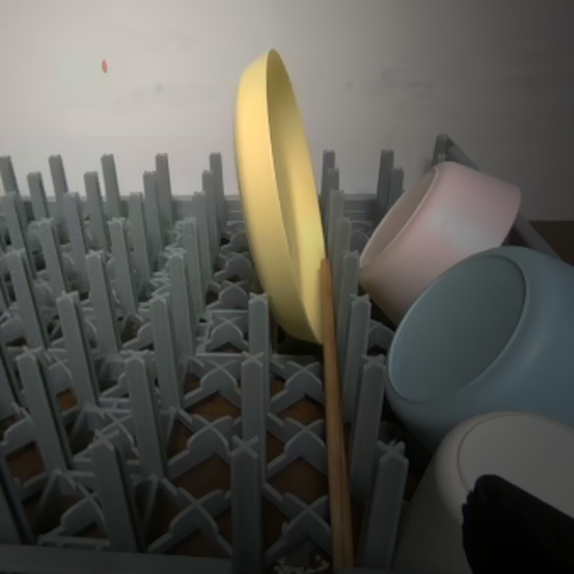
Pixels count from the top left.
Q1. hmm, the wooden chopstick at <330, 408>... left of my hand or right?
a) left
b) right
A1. b) right

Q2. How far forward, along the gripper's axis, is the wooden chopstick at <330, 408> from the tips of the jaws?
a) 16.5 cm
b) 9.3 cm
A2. a) 16.5 cm

